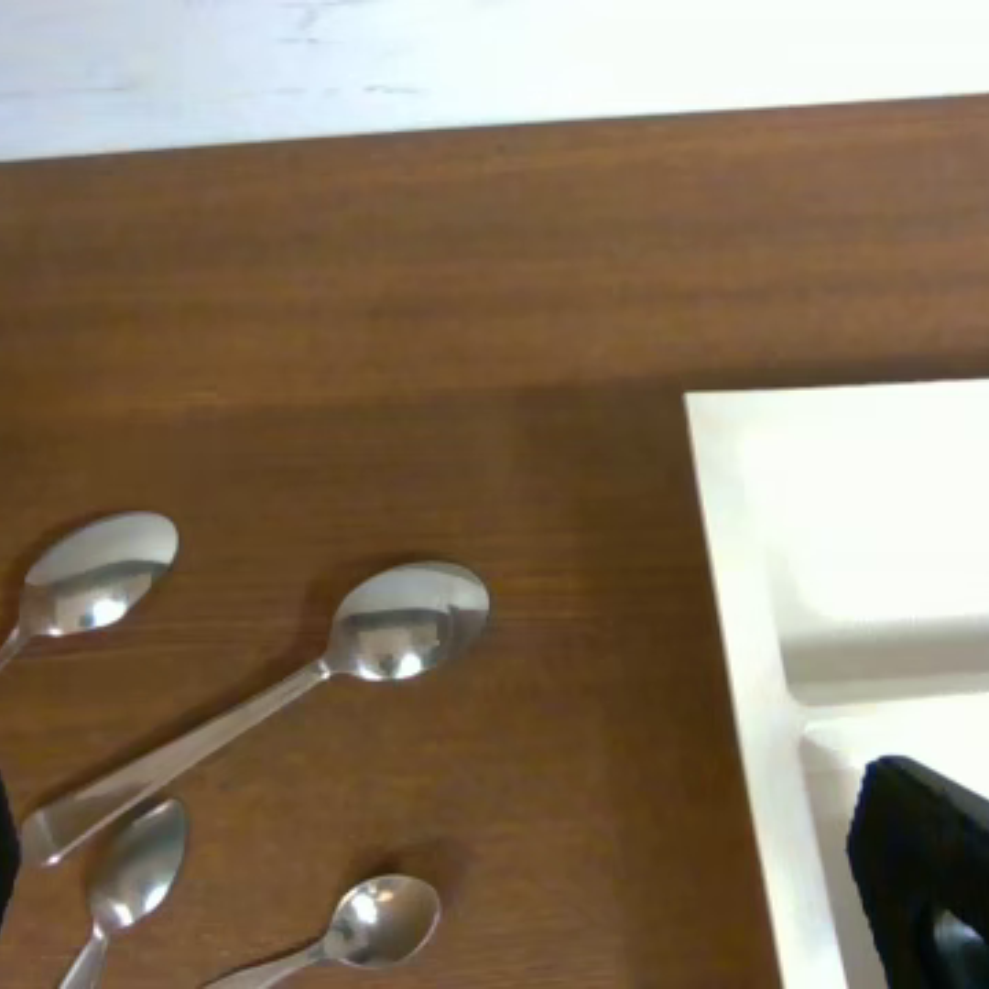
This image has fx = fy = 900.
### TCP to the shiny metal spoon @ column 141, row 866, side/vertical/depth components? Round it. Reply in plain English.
10 centimeters left, 18 centimeters down and 15 centimeters forward in the hand's frame.

